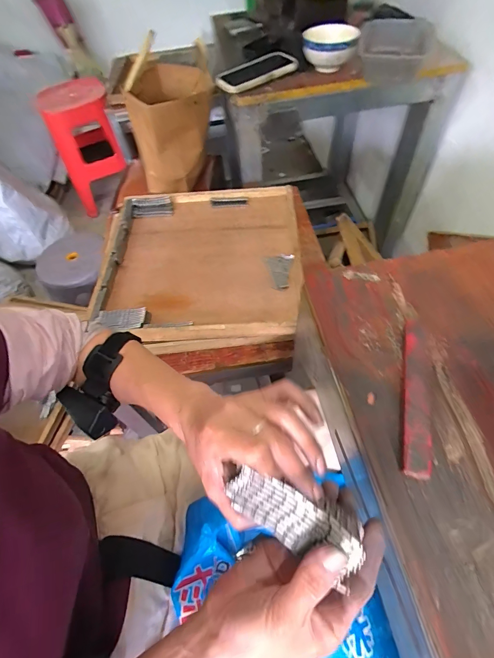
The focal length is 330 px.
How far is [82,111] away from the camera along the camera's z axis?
1439 millimetres

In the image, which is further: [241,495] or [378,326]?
[378,326]

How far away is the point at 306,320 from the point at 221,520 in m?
0.334

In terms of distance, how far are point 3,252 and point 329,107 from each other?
1.701 meters

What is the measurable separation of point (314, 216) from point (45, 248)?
45.06 inches

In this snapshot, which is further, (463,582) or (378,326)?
(378,326)

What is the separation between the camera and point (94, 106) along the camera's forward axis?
4.751 ft

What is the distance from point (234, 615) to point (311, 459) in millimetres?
108

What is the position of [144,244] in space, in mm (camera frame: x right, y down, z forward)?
(-225, -184, 720)

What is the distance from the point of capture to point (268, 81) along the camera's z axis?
27.77 inches

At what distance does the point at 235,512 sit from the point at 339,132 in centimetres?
149.3

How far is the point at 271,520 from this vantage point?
223 mm

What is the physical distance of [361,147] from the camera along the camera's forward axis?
133.7 centimetres

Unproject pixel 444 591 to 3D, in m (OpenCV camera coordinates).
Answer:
(0.140, 0.186, 0.234)

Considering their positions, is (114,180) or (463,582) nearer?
(463,582)

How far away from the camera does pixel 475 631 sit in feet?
0.724

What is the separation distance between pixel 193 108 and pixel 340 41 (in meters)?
0.370

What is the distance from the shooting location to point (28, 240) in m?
1.364

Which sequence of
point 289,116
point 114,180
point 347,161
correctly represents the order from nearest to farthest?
1. point 289,116
2. point 347,161
3. point 114,180

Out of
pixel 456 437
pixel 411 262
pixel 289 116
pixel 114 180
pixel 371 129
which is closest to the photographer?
pixel 456 437

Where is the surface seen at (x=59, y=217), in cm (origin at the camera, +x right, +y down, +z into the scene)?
(-82.0, -48.5, 143.8)

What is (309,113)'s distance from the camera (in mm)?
749

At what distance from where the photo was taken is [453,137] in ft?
2.690
